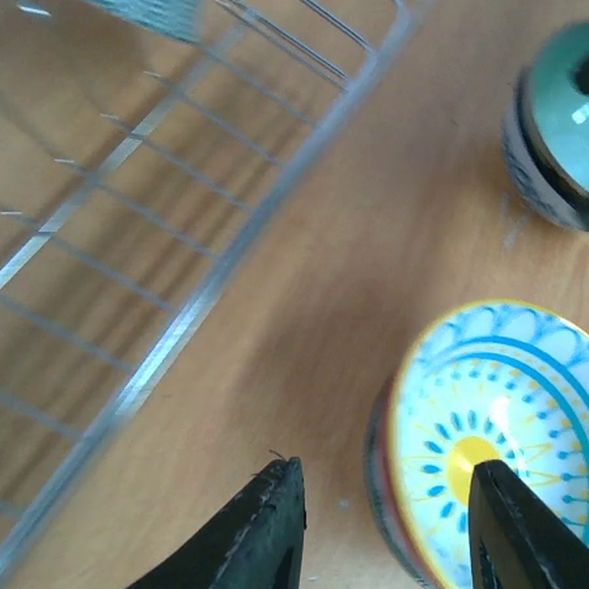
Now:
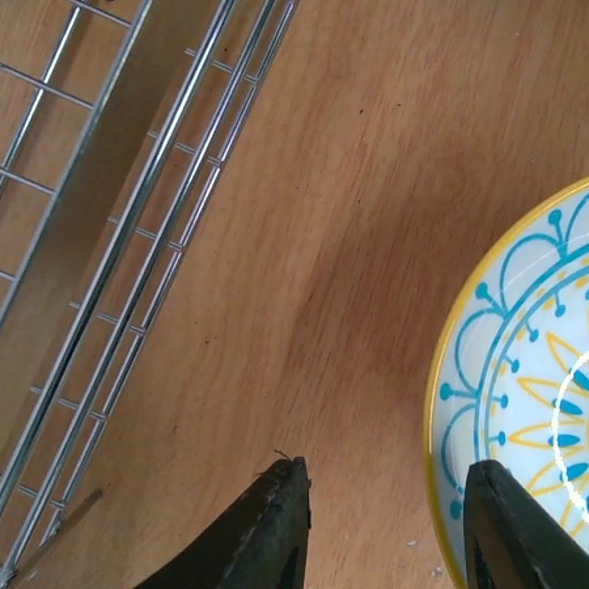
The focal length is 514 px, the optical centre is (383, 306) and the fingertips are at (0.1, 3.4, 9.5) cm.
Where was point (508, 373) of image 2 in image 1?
[407, 415]
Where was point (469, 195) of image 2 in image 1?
[376, 315]
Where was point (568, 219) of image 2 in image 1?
[464, 320]
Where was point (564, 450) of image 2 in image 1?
[431, 476]
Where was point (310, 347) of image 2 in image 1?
[249, 410]
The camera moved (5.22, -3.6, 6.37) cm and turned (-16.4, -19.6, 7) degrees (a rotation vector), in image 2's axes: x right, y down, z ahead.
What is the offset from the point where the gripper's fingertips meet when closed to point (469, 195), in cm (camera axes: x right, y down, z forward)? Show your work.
Same point in image 1: (376, 315)
Lens distortion: small
Corrected for the turn = (376, 315) rotated by (16.4, 19.6, -7) degrees = (554, 149)
Disparity in x = 554 - 469 = 85 px
Pixels from centre = 554 - 383 = 171 px
Depth = (focal length * move right - pixels from centre * move ahead) / disparity = (514 * 5.22 - 171 * 6.37) / 85 = (2683.08 - 1089.27) / 85 = 1593.81 / 85 = 18.8 cm
Right of the camera = (x - centre x) * depth / focal length = (469 - 383) * 18.8 / 514 = 3.1 cm
Down from the camera = (y - centre y) * depth / focal length = (195 - 306) * 18.8 / 514 = -4.1 cm
From the fingertips = (right, down, depth) - fingertips = (3.1, -4.1, 18.8) - (0.1, 3.4, 9.5) = (3.0, -7.5, 9.3) cm
Would closing now pinch that exact spot? no
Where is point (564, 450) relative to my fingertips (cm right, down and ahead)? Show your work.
Same point in image 1: (431, 476)
Lens distortion: small
Corrected for the turn = (431, 476) rotated by (16.4, 19.6, -7) degrees = (628, 312)
Disparity in y = 312 - 450 = -138 px
Pixels from centre = 312 - 306 = 6 px
Depth = (focal length * move down - pixels from centre * move ahead) / disparity = (514 * (-3.6) - 6 * 6.37) / (-138) = (-1850.4 - 38.22) / (-138) = -1888.62 / (-138) = 13.7 cm
Right of the camera = (x - centre x) * depth / focal length = (564 - 383) * 13.7 / 514 = 4.8 cm
Down from the camera = (y - centre y) * depth / focal length = (450 - 306) * 13.7 / 514 = 3.8 cm
From the fingertips = (right, down, depth) - fingertips = (4.8, 3.8, 13.7) - (0.1, 3.4, 9.5) = (4.7, 0.4, 4.2) cm
Would closing now pinch that exact spot? no
